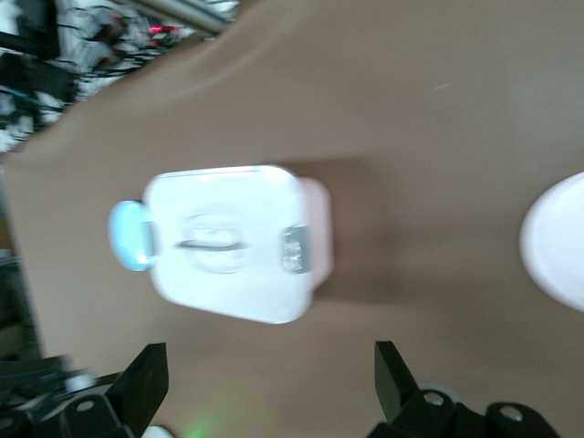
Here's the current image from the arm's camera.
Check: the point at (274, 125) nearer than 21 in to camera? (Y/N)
N
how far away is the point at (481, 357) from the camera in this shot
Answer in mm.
around 528 mm
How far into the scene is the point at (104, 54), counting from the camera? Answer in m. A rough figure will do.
around 0.84 m
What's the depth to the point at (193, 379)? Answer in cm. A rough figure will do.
around 89 cm
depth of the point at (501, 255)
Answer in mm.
around 496 mm
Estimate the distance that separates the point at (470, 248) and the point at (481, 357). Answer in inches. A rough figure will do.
around 7 in
